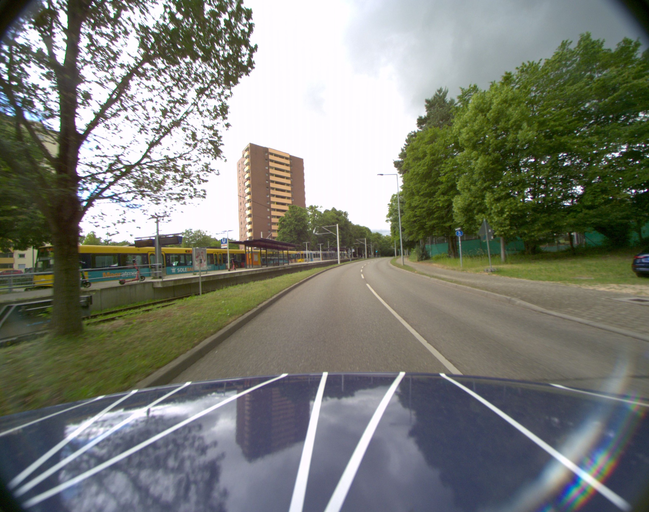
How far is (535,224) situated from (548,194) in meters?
1.84

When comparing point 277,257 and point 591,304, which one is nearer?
point 591,304

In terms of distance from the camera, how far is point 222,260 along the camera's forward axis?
87.0 feet

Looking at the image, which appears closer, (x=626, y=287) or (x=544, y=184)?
(x=626, y=287)

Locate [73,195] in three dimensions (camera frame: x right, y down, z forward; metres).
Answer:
(-4.20, -1.04, 3.79)

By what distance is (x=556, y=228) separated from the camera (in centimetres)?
1374

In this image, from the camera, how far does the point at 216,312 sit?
619 cm

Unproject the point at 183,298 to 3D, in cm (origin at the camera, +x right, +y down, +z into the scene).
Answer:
(-792, 222, 1268)

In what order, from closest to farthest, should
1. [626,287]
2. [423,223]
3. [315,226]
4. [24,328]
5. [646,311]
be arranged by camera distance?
[646,311]
[24,328]
[626,287]
[423,223]
[315,226]

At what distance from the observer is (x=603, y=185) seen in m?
12.4

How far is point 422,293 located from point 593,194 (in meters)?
12.5

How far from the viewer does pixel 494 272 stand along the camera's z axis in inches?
476

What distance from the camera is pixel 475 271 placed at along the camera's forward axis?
45.1 feet

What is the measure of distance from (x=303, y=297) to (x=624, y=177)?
1850 cm

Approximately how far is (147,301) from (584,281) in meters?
20.0

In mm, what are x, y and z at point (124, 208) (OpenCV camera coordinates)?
(-4234, -1045, 4804)

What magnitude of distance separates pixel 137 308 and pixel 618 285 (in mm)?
19101

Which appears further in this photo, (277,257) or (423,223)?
(277,257)

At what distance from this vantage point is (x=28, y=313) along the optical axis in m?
6.59

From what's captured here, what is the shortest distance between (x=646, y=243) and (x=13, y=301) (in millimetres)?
33242

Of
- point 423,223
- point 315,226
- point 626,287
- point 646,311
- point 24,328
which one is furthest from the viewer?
point 315,226

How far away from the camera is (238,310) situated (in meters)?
6.45

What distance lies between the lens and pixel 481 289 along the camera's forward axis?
8732 millimetres
